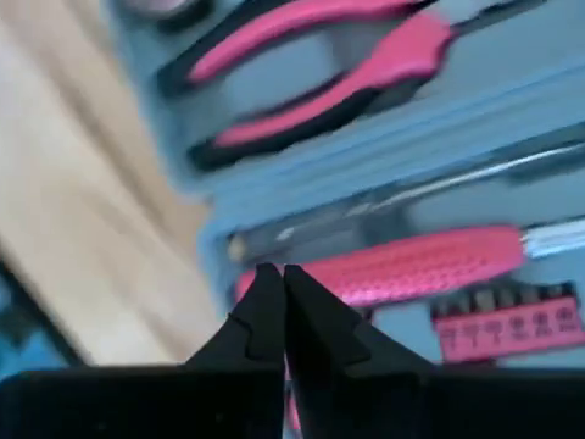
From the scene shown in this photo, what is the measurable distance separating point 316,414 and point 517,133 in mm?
136

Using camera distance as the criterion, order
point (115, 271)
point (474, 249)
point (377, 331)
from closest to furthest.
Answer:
point (377, 331)
point (474, 249)
point (115, 271)

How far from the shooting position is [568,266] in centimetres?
16.8

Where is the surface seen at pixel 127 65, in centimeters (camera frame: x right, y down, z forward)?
(-8.0, -7.5, 18.4)

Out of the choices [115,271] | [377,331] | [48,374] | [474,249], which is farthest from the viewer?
[115,271]

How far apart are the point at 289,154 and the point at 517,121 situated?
90 mm

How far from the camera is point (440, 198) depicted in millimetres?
171

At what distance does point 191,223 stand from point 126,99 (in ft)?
0.229

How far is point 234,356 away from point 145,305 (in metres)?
0.173

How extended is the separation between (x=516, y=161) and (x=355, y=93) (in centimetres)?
6.8

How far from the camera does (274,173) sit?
0.182 m

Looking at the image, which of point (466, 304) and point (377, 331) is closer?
point (377, 331)

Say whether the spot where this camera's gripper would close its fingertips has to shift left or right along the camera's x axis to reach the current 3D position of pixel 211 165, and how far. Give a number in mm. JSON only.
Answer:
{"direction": "left", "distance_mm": 38}

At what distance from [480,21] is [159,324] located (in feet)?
0.675

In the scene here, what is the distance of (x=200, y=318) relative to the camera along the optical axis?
0.208m

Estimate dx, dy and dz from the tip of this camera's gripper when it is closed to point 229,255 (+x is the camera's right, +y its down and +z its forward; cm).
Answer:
(-3.1, -0.1, 8.7)

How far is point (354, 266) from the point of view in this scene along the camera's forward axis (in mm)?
175

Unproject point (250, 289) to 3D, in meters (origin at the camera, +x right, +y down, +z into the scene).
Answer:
(-0.009, 0.015, 0.086)

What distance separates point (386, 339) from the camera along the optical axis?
6.9 cm

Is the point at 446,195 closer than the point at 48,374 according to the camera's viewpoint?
No

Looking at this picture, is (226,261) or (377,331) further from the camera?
(226,261)

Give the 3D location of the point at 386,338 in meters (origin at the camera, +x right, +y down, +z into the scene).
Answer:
(0.016, 0.020, 0.069)

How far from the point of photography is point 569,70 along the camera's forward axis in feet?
0.502

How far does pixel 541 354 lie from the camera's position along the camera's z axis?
0.579 ft

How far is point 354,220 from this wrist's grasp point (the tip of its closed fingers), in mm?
78

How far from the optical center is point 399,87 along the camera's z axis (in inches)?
6.47

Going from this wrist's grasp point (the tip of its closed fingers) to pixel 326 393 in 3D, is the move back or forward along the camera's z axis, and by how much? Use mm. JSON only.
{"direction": "back", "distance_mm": 37}
